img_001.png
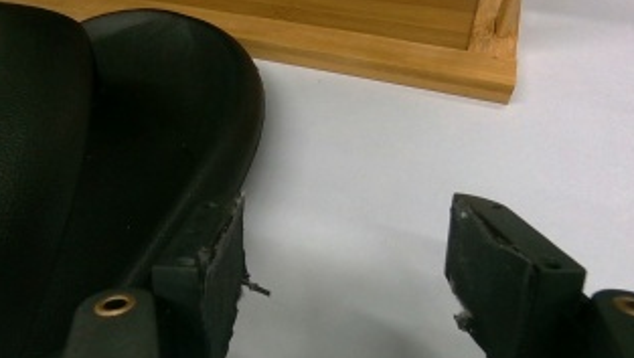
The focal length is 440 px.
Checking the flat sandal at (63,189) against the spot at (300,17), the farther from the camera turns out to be the spot at (300,17).
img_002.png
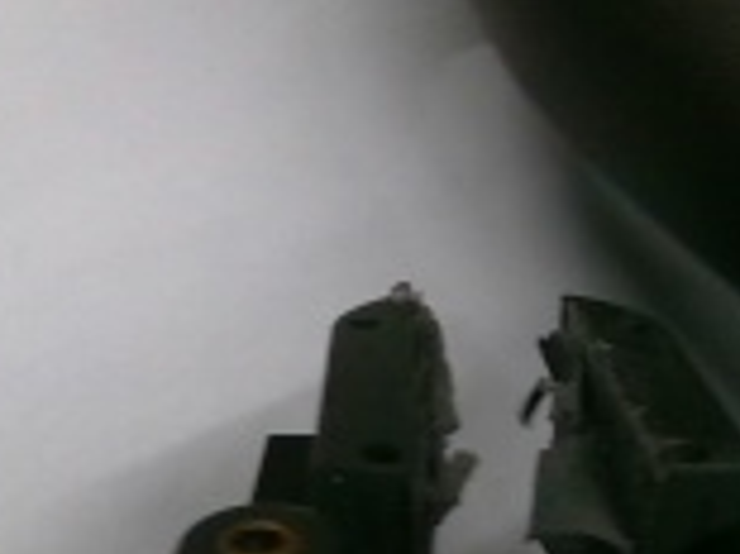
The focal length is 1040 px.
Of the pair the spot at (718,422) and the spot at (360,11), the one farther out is the spot at (360,11).
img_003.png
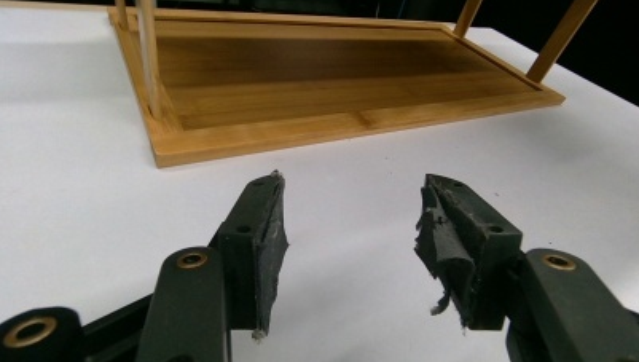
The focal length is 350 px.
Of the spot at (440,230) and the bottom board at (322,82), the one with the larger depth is the bottom board at (322,82).
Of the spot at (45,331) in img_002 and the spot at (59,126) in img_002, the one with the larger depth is the spot at (59,126) in img_002.
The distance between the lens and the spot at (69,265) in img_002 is 5.9 in.
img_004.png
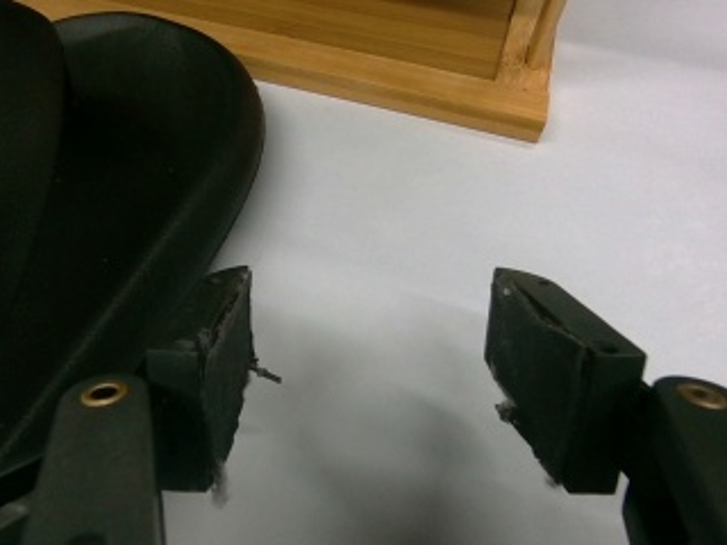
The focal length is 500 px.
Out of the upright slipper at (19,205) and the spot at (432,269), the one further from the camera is the spot at (432,269).
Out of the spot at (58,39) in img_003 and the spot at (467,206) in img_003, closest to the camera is the spot at (467,206) in img_003.
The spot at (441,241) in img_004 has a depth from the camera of 6.0 in.
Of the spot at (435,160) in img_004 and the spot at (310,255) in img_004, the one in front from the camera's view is the spot at (310,255) in img_004.
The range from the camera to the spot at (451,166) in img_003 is 10.7 in.
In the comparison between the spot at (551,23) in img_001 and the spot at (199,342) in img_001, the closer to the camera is the spot at (199,342) in img_001.
